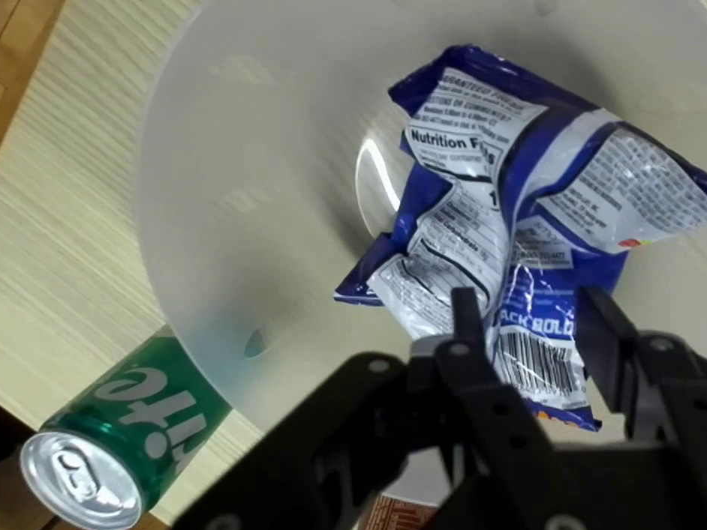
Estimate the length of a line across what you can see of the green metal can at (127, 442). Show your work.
Actual span ≈ 5.5 cm
Opposite edges: (84, 389), (166, 490)
Apparent span = sqrt((166 - 84)^2 + (490 - 389)^2) = 130 px
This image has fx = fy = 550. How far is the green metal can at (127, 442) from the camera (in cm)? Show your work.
Depth = focal length * actual span / apparent span = 550 * 5.5 / 130 = 23.3 cm
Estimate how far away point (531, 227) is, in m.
0.190
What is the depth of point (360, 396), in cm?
10.8
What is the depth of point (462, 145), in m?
0.181
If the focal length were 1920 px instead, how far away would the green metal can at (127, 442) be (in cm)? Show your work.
Depth = focal length * actual span / apparent span = 1920 * 5.5 / 130 = 81.2 cm
